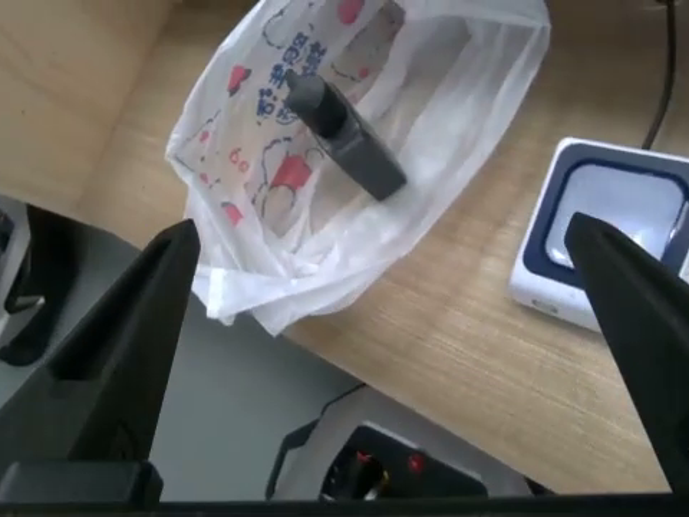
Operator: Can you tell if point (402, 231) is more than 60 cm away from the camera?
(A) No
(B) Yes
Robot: A
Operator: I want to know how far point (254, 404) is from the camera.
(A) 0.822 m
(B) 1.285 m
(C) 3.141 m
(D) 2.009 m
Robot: B
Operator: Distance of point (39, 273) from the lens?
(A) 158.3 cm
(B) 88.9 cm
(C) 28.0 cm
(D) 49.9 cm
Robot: A
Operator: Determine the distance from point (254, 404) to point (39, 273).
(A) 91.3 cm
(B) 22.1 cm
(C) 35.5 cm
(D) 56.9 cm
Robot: A
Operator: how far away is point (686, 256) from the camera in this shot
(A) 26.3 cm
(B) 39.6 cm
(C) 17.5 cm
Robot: A
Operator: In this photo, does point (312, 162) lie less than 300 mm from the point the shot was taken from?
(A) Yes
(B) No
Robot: B
